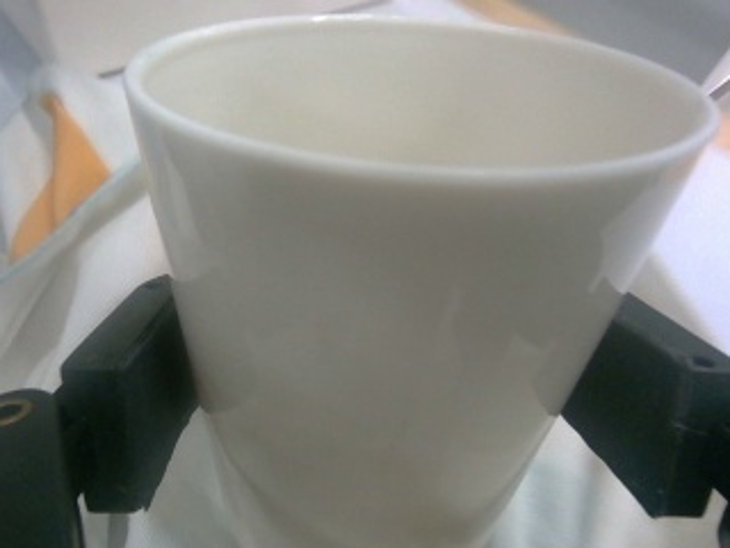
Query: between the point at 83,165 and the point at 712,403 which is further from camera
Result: the point at 83,165
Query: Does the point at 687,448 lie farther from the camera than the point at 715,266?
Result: no
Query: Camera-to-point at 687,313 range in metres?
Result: about 0.248 m
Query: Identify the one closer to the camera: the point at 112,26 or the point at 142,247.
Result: the point at 142,247
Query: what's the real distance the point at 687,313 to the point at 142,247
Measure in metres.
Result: about 0.245 m
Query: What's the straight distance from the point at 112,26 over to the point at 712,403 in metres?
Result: about 0.328 m
